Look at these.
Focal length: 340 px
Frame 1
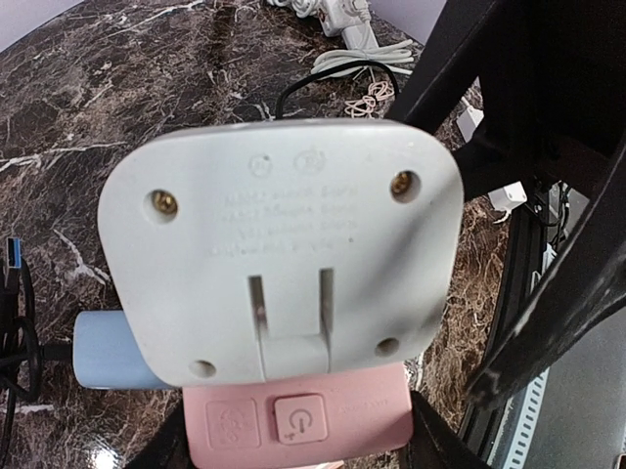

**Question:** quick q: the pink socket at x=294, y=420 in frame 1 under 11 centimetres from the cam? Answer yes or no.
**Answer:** yes

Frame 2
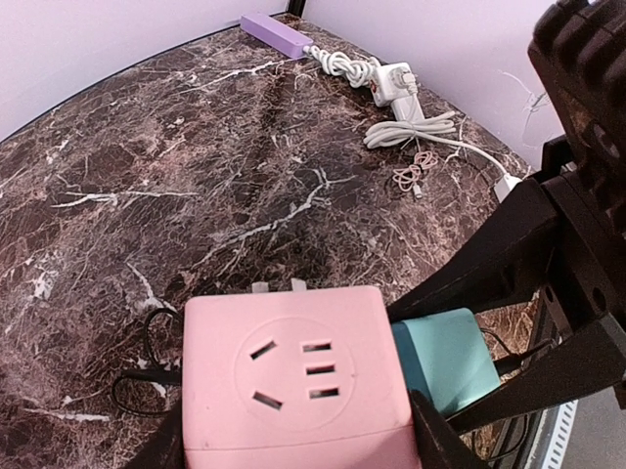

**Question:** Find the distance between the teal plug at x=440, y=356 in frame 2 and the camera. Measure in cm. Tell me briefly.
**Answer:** Looks like 10.8 centimetres.

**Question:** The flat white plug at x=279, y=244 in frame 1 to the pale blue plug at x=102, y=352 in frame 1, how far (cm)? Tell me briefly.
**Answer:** 6.5 centimetres or so.

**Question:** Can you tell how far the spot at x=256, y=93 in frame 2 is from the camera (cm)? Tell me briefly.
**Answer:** Close to 46.4 centimetres.

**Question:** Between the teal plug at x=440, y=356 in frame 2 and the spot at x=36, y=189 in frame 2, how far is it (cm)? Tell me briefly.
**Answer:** Just about 41.8 centimetres.

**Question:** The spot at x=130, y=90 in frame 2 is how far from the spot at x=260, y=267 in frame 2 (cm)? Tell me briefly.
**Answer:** Around 33.6 centimetres, point to point.

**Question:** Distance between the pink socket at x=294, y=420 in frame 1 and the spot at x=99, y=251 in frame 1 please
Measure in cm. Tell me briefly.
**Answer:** They're about 23.5 centimetres apart.

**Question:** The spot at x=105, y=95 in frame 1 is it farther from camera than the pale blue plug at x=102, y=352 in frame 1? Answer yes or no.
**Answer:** yes

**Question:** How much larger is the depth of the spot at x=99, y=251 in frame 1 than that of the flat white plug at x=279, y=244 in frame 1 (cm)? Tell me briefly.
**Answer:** The spot at x=99, y=251 in frame 1 sits 18.3 centimetres further back.

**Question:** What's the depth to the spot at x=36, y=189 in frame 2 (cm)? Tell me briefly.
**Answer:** The depth is 29.9 centimetres.

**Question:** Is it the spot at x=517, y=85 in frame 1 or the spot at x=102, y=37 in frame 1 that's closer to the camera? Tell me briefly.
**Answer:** It's the spot at x=517, y=85 in frame 1.

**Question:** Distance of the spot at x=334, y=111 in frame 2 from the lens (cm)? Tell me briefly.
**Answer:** Somewhere near 48.2 centimetres.

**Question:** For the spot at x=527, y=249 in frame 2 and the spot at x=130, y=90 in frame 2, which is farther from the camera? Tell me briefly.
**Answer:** It would be the spot at x=130, y=90 in frame 2.

